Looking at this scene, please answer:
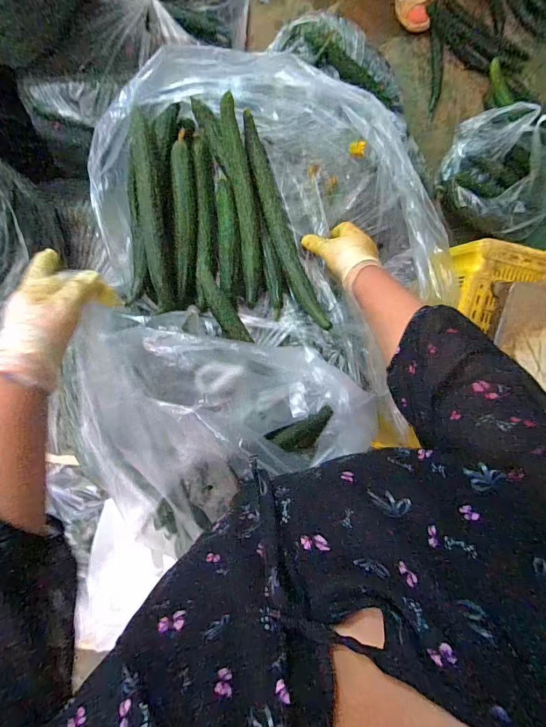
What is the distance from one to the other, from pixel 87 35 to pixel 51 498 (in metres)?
0.94

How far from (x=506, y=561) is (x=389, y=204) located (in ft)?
1.86

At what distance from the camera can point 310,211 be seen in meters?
0.59

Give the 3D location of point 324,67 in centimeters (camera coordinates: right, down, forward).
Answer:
(12.4, -70.8, 87.0)

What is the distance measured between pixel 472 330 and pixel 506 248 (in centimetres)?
66.4

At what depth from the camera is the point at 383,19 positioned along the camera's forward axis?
1.19 metres

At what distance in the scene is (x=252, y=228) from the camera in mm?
560

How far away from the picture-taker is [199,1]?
0.66m

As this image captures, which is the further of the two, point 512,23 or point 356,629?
point 512,23

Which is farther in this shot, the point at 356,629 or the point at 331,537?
the point at 331,537

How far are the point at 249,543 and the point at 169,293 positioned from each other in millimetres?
379

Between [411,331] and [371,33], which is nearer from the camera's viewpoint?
[411,331]

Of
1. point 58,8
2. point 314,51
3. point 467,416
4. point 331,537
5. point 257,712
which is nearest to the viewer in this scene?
point 257,712

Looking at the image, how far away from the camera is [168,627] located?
223mm

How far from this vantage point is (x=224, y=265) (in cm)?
54.4

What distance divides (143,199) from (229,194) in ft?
0.43

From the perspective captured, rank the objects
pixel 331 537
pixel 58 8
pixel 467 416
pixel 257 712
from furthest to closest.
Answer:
pixel 58 8, pixel 467 416, pixel 331 537, pixel 257 712

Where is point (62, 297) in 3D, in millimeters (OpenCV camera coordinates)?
(-204, -64, 353)

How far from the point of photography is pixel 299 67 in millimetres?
503

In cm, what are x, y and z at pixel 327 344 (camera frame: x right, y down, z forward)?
(8.5, -2.9, 56.8)

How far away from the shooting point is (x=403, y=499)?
0.808ft

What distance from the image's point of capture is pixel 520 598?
0.17m

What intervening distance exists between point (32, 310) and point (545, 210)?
4.870 ft
